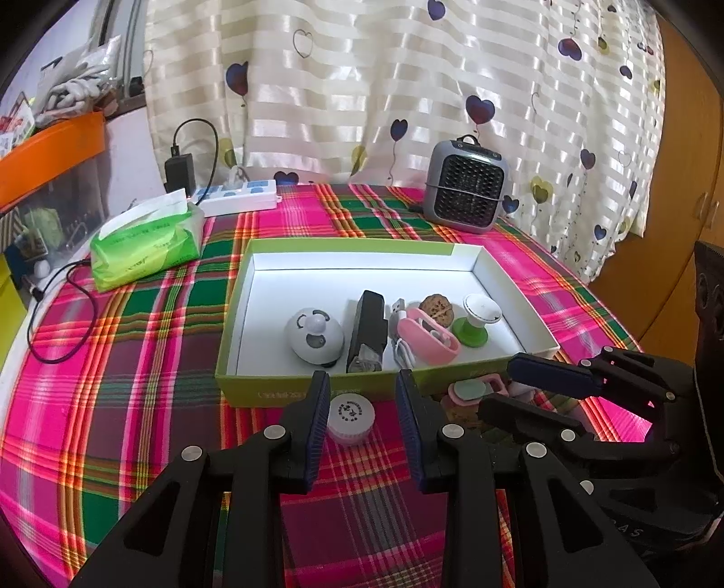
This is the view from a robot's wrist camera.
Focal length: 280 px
What's the minimum gripper opening that fits around the white ball-shaped gadget at pixel (315, 335)?
A: 0.8 inches
B: 1.6 inches
Answer: B
Out of the green tissue pack and the pink clip at pixel (438, 350), which one is the farther away?
A: the green tissue pack
B: the pink clip
Answer: A
Distance between the pink clip at pixel (438, 350) and the white ball-shaped gadget at pixel (315, 335) please
A: 3.3 inches
B: 1.7 inches
Answer: A
